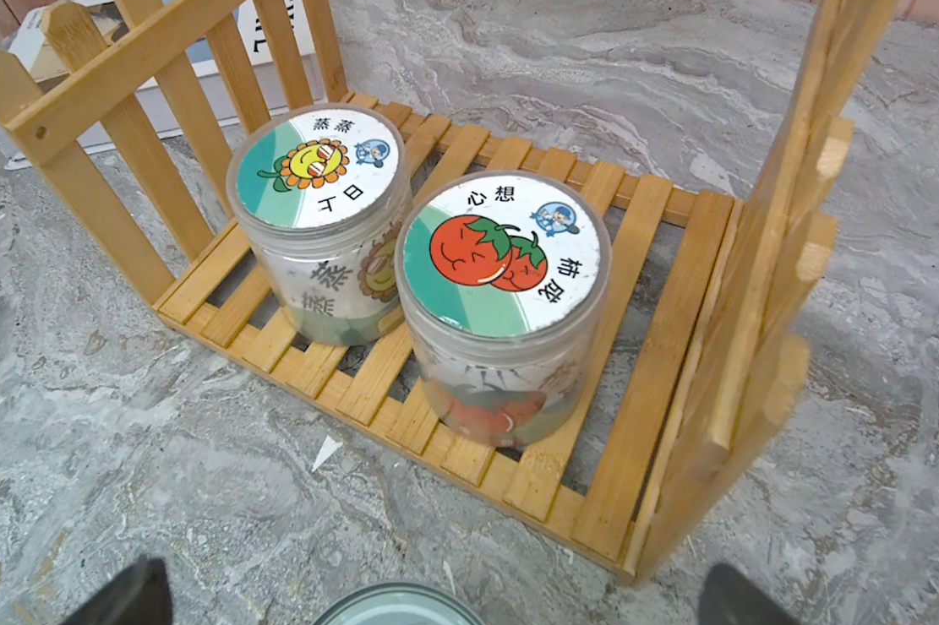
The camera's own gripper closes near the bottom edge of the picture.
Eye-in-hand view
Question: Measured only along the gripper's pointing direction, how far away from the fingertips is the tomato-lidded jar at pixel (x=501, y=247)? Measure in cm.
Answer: Measured along the approach axis, the fingertips are short of the tomato-lidded jar at pixel (x=501, y=247) by 14.0 cm.

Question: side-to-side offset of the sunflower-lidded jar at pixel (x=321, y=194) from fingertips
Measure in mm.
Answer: Relative to the jaws, the side-to-side position of the sunflower-lidded jar at pixel (x=321, y=194) is 51 mm to the left.

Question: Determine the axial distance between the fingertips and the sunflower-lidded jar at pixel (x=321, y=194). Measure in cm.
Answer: Looking down the gripper's axis, the fingertips are behind the sunflower-lidded jar at pixel (x=321, y=194) by 17.3 cm.

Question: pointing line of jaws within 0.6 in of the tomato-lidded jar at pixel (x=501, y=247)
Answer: No.

